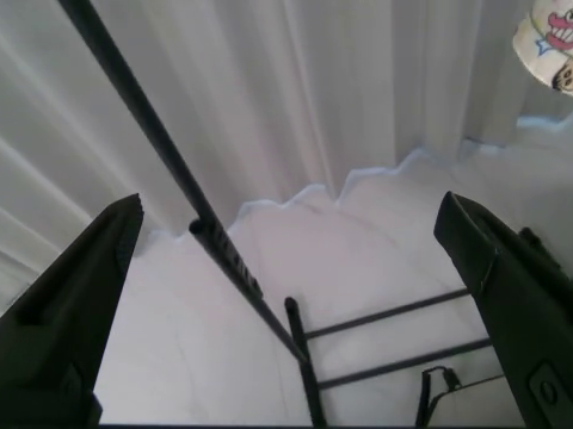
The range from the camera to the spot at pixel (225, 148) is 120 cm.
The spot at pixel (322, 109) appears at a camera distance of 114 cm.
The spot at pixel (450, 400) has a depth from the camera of 76 cm.
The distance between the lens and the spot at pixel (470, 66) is 105 cm.
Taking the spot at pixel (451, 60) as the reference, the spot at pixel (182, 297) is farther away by 21 cm.
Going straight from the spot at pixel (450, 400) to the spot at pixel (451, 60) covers 84 cm.
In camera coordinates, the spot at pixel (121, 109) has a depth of 99 cm.
